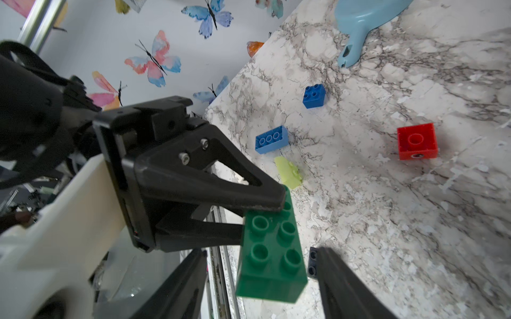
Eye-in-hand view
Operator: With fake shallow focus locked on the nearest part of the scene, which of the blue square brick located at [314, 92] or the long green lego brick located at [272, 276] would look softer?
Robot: the blue square brick
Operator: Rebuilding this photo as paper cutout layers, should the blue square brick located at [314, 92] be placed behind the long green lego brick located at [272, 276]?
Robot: yes
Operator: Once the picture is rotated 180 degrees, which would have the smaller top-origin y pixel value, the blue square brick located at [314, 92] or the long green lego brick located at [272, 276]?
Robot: the long green lego brick
